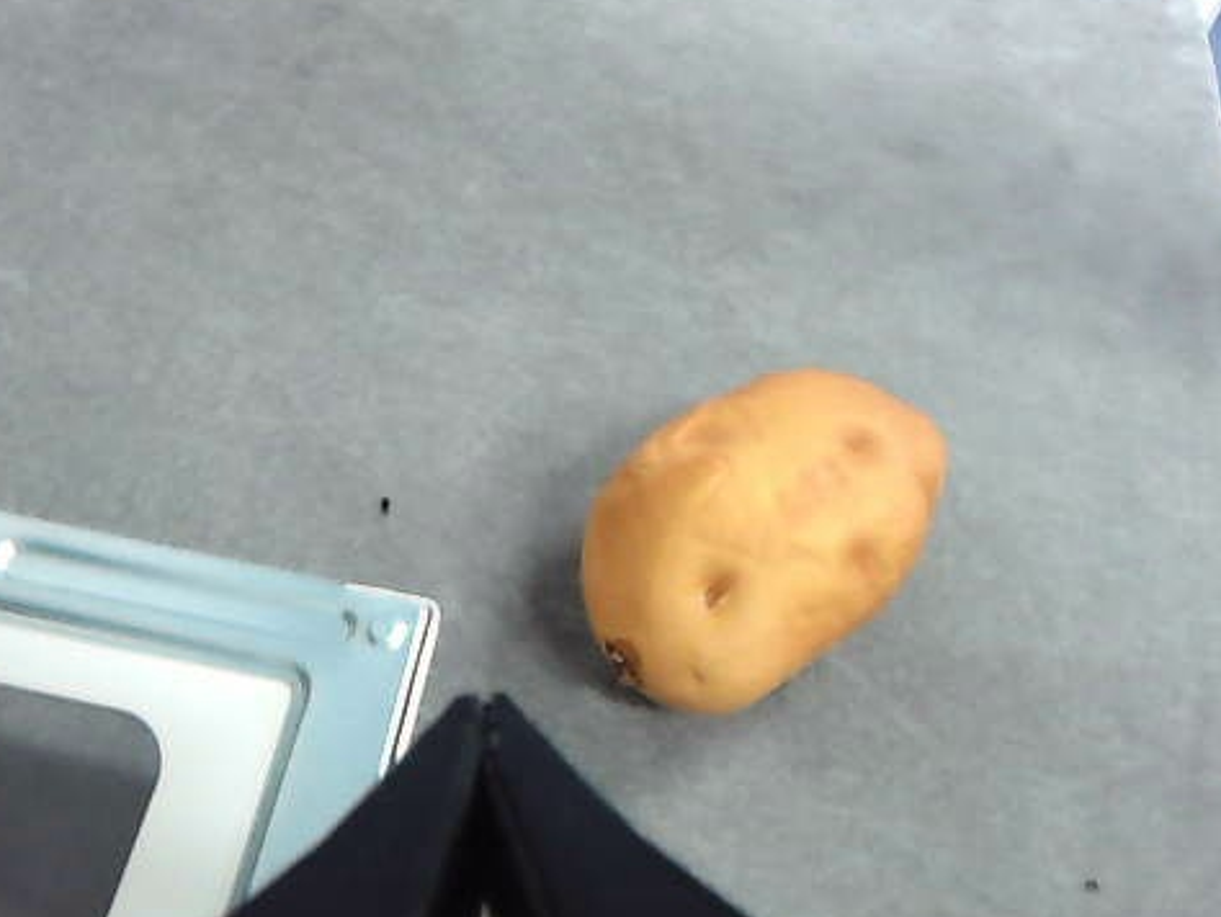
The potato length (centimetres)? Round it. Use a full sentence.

The true length of the potato, not its pixel size, is 9 cm.

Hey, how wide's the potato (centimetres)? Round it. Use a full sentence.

The real-world width of the potato is close to 6 cm.

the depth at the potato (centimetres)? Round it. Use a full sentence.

The potato lies at roughly 24 cm from the camera.

